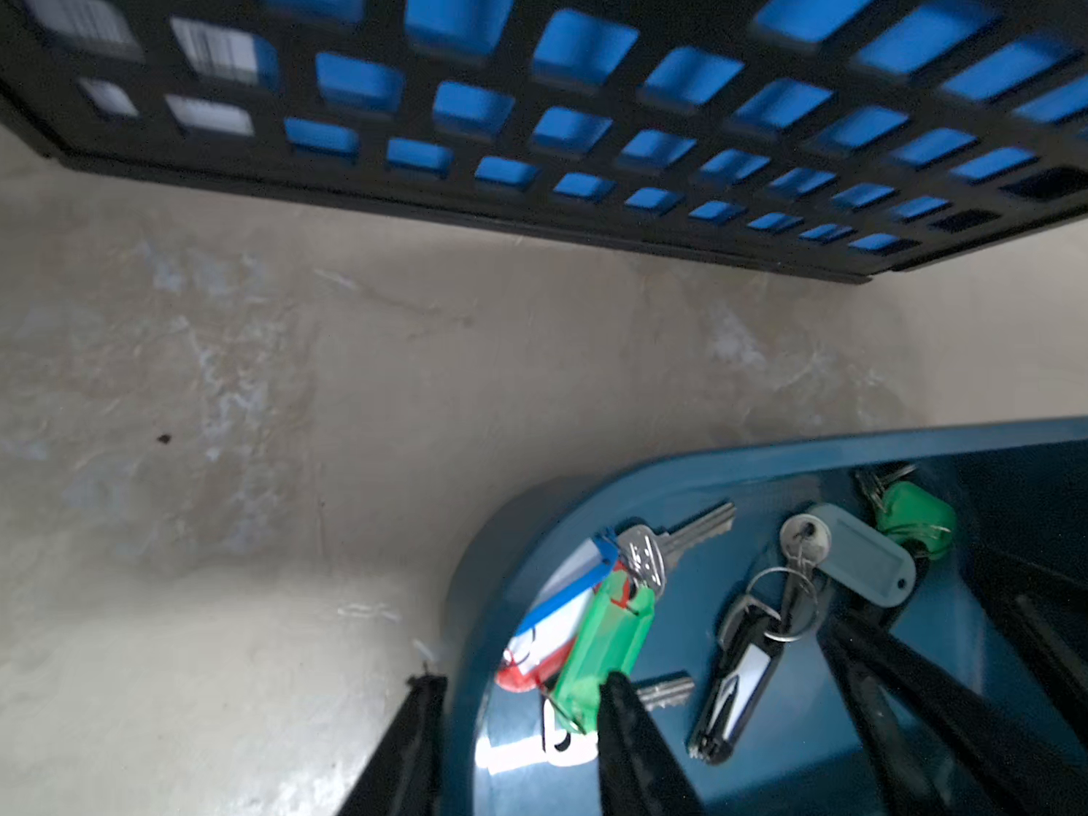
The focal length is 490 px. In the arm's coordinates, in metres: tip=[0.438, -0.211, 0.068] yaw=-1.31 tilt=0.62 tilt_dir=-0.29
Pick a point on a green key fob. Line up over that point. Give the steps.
Green key fob: at (618, 616)
Spot straight below the gripper: (468, 616)
Offset right in the picture ≈ 0.041 m
Offset up in the picture ≈ -0.001 m
Picture right, in the arm's axes = (cos(yaw), sin(yaw)) = (cos(-1.31), sin(-1.31)) = (0.258, -0.966)
Picture up, in the arm's axes = (-sin(yaw), cos(yaw)) = (0.966, 0.258)
Move = offset right × picture right + offset up × picture up = 0.041 × (0.258, -0.966) + (-0.001) × (0.966, 0.258) = (0.010, -0.040) m
New position = tip + move = (0.438, -0.211) + (0.010, -0.040) = (0.448, -0.251) m
Distance to move = √(0.010² + (-0.040)²) = 0.041 m
Lined up already (within 0.02 m)? 0.041 ≥ 0.02, so no
